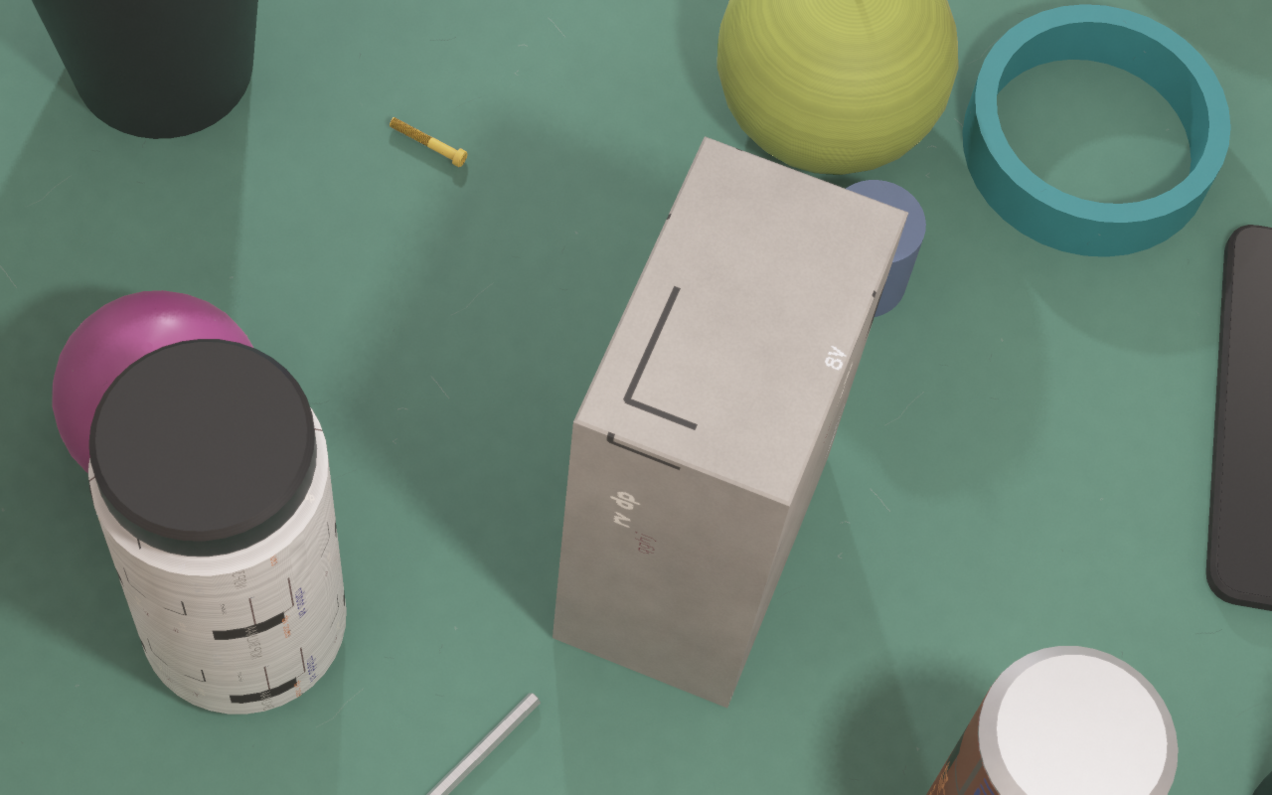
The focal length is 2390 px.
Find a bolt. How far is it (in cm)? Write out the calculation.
Location: (430, 142)
Edges: (389, 122), (465, 160)
Span in the image = sqrt((465 - 389)^2 + (160 - 122)^2) = 85 px
Actual span: about 3.1 cm
Distance from the camera = focal length * actual span / span in the image = 2390 * 3.1 / 85 = 87.2 cm
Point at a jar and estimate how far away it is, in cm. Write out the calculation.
Location: (221, 523)
Edges: (113, 562), (331, 489)
Span in the image = sqrt((331 - 113)^2 + (562 - 489)^2) = 230 px
Actual span: about 6.4 cm
Distance from the camera = focal length * actual span / span in the image = 2390 * 6.4 / 230 = 66.5 cm
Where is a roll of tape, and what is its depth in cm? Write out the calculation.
Location: (1128, 53)
Edges: (975, 87), (1217, 175)
Span in the image = sqrt((1217 - 975)^2 + (175 - 87)^2) = 258 px
Actual span: about 9.0 cm
Distance from the camera = focal length * actual span / span in the image = 2390 * 9.0 / 258 = 83.4 cm
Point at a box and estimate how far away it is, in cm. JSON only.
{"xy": [716, 416], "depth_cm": 62.7}
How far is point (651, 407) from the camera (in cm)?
62.7
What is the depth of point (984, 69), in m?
0.85
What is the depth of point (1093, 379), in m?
0.82
